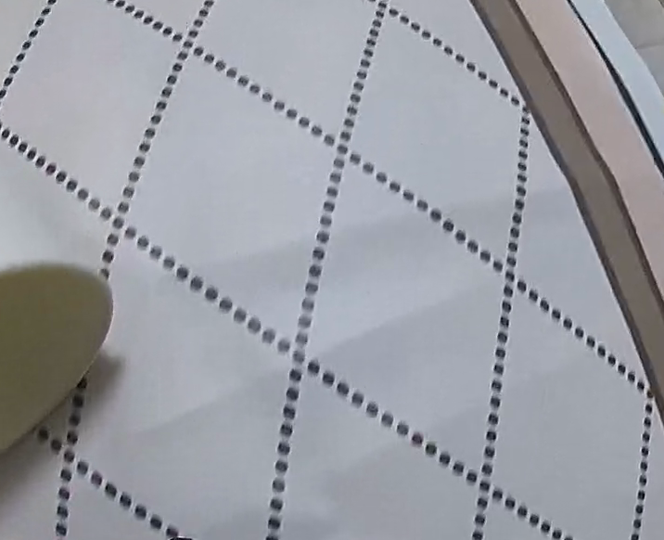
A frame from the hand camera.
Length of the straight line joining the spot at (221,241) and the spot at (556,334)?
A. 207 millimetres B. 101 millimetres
B

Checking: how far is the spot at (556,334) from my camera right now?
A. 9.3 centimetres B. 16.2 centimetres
B

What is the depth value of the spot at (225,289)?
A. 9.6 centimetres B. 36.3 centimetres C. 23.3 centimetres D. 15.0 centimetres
D

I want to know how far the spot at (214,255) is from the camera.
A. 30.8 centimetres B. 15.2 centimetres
B

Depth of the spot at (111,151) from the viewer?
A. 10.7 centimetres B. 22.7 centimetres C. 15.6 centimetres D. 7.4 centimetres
C

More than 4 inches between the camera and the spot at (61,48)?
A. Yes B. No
A

